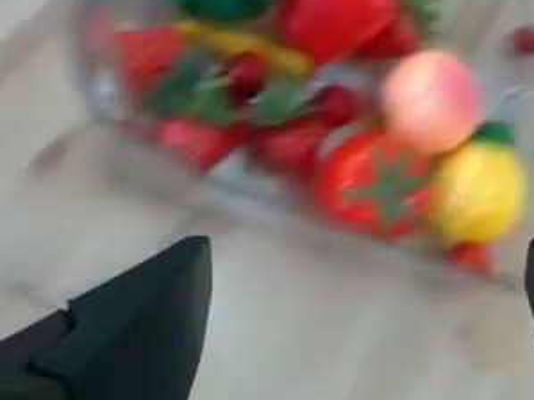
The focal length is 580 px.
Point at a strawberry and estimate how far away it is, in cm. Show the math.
Pixel: (200, 143)
Endpoints: (158, 140), (234, 149)
Size in pixels = √((234 - 158)² + (149 - 140)²) = 77 px
True size ≈ 3.4 cm
Depth = focal length × true size / size in pixels = 580 × 3.4 / 77 = 25.6 cm
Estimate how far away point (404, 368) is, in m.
0.30
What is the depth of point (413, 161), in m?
0.27
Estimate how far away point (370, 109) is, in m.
0.32
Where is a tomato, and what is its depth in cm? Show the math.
Pixel: (372, 184)
Endpoints: (323, 162), (428, 204)
Size in pixels = √((428 - 323)² + (204 - 162)²) = 113 px
True size ≈ 5.3 cm
Depth = focal length × true size / size in pixels = 580 × 5.3 / 113 = 27.2 cm
